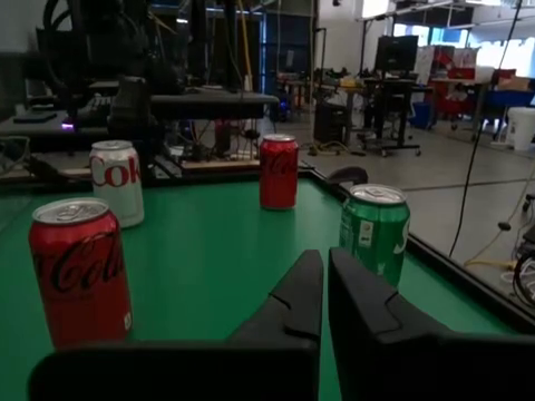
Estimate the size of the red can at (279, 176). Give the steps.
Physical span ~ 12.1 cm
Edges: (279, 135), (279, 208)
Apparent span = 208 - 135 = 73 px
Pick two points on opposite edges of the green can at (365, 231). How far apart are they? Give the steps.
Physical span ~ 6.1 cm
Edges: (340, 228), (405, 238)
Apparent span = sqrt((405 - 340)**2 + (238 - 228)**2) = 66 px
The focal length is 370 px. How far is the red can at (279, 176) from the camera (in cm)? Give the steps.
Depth = focal length * physical span / apparent span = 370 * 12.1 / 73 = 61.3 cm
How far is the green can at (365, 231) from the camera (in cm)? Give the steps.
Depth = focal length * physical span / apparent span = 370 * 6.1 / 66 = 34.2 cm
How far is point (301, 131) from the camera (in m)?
5.307
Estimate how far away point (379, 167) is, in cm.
428.3
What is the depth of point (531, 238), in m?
2.539
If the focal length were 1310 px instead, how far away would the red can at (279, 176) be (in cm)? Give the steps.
Depth = focal length * physical span / apparent span = 1310 * 12.1 / 73 = 217.1 cm
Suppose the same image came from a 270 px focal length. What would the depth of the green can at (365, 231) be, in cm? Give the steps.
Depth = focal length * physical span / apparent span = 270 * 6.1 / 66 = 25.0 cm
